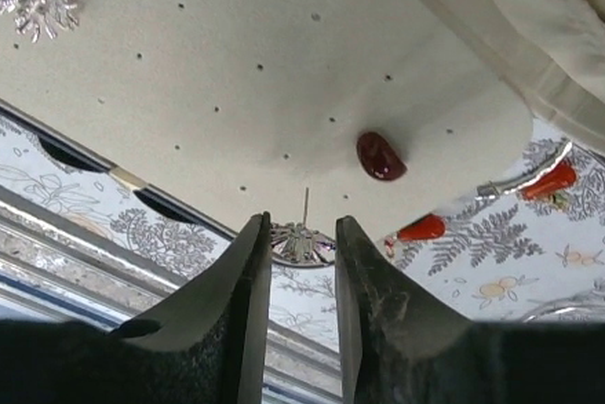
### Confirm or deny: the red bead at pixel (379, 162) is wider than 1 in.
No.

